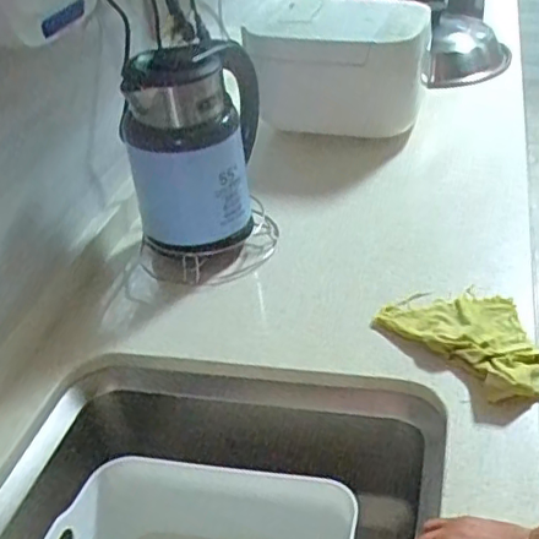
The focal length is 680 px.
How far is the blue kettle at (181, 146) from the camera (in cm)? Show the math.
Edge pixels: (191, 42), (191, 252)
Actual span ~ 27.6 cm
Apparent span = 252 - 42 = 210 px
Distance from the camera = focal length * actual span / apparent span = 680 * 27.6 / 210 = 89.4 cm
